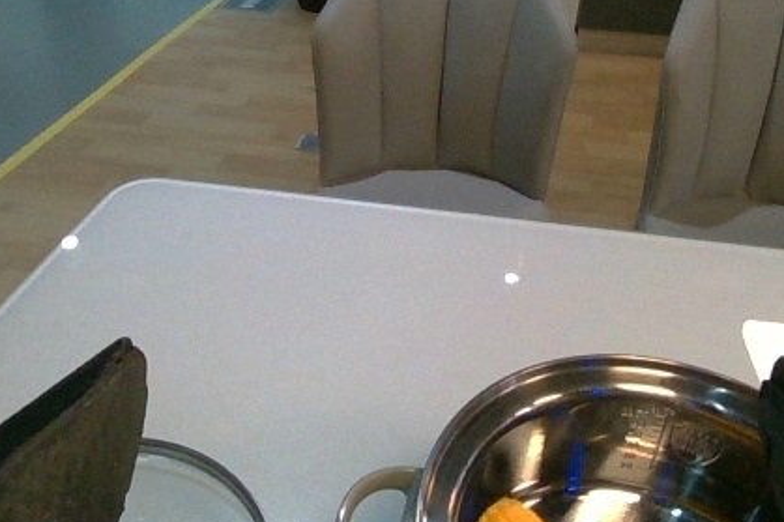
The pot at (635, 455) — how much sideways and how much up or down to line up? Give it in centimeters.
13.0 cm right; 24.9 cm down
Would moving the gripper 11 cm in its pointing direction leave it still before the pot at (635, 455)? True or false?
true
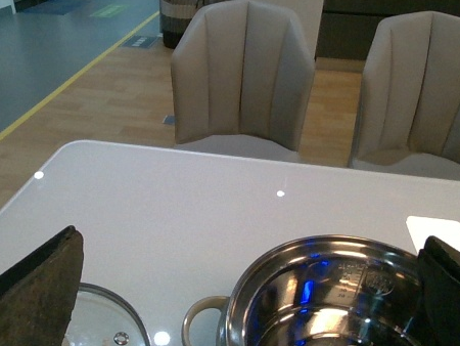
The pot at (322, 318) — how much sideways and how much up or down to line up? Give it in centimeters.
10.5 cm right; 28.2 cm down
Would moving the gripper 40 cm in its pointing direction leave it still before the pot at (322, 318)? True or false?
false
